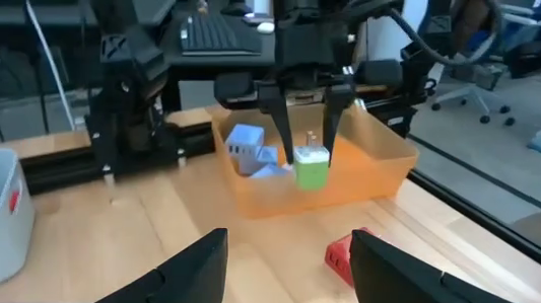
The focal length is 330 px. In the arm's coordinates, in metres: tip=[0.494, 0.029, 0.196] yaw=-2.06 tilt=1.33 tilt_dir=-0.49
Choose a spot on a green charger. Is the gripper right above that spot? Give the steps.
Green charger: pixel (312, 166)
Where the gripper would land: below the picture
Gap right in the picture ≈ 0.047 m
Gap up in the picture ≈ 0.218 m
Picture right, in the arm's axes = (cos(yaw), sin(yaw)) = (cos(-2.06), sin(-2.06)) = (-0.470, -0.883)
Picture up, in the arm's axes = (-sin(yaw), cos(yaw)) = (0.883, -0.470)
Move = gap right * picture right + gap up * picture up = 0.047 * (-0.470, -0.883) + 0.218 * (0.883, -0.470) = (0.170, -0.144) m
New position = tip + move = (0.494, 0.029) + (0.170, -0.144) = (0.664, -0.115) m
Length of the move = sqrt(0.170^2 + (-0.144)^2) = 0.223 m
Lined up (within 0.02 m)? 0.223 >= 0.02, so no
